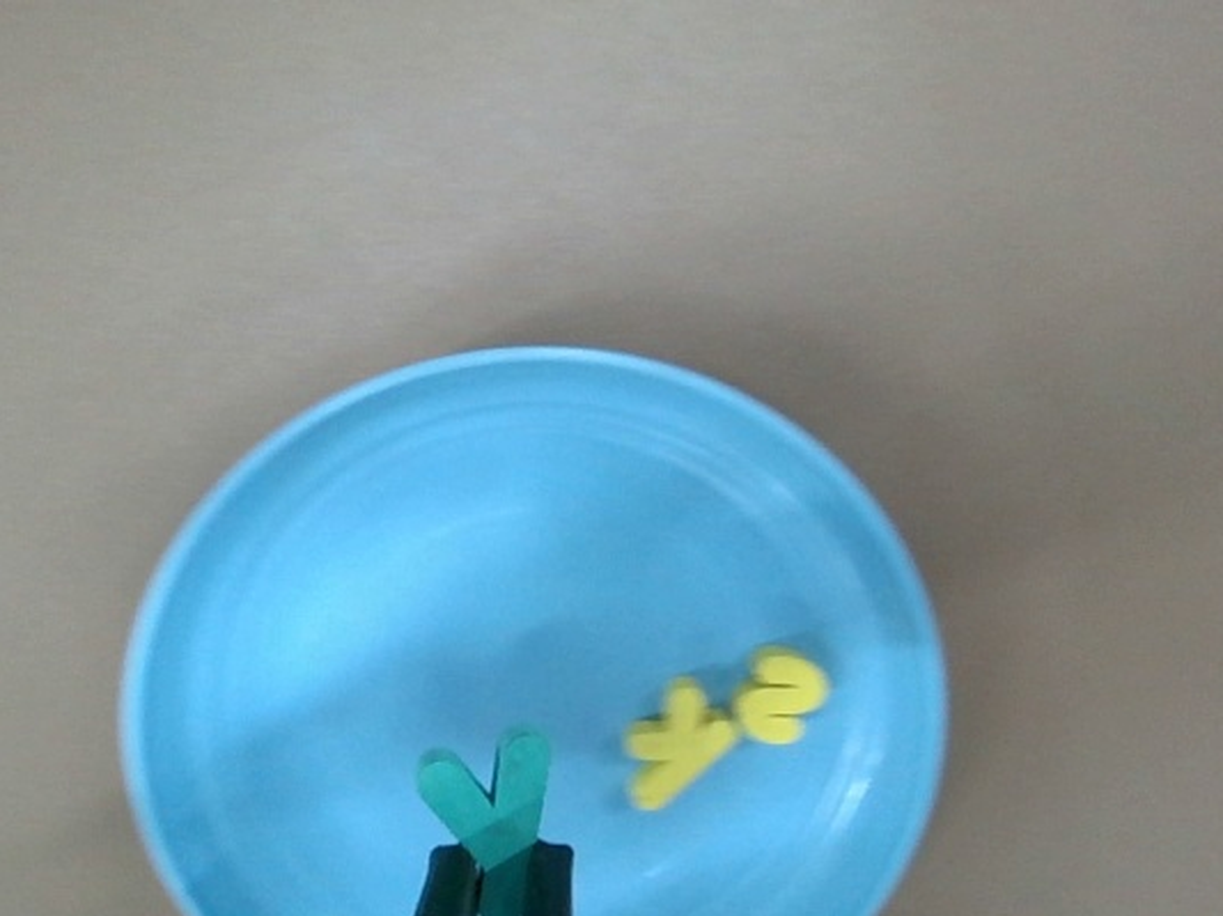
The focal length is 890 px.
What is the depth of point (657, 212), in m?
0.21
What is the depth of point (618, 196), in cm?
20.5
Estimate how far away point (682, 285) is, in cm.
21.1
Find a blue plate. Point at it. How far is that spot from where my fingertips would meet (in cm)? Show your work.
Where the fingertips would meet: at (499, 897), depth ≈ 16.4 cm
Blue plate: at (485, 545), depth ≈ 22.0 cm
Ahead = object depth - fingertip depth = 22.0 - 16.4 = 5.6 cm
Right of the fingertips ≈ -0.7 cm
Down from the fingertips ≈ -6.6 cm
Total distance = √(ahead² + right² + down²) = √(5.6² + (-0.7)² + (-6.6)²) = 8.7 cm
